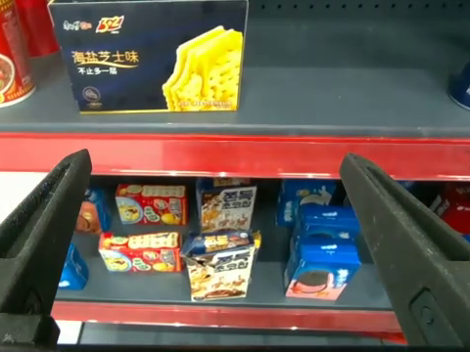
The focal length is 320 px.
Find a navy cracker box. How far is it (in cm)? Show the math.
Pixel: (153, 52)
Edge pixels: (63, 56), (242, 56)
Size in the image = 242 - 63 = 179 px
Actual size ~ 15.8 cm
Depth = focal length * actual size / size in the image = 320 * 15.8 / 179 = 28.2 cm
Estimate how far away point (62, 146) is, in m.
0.319
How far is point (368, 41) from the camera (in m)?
0.430
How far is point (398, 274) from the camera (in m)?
0.089
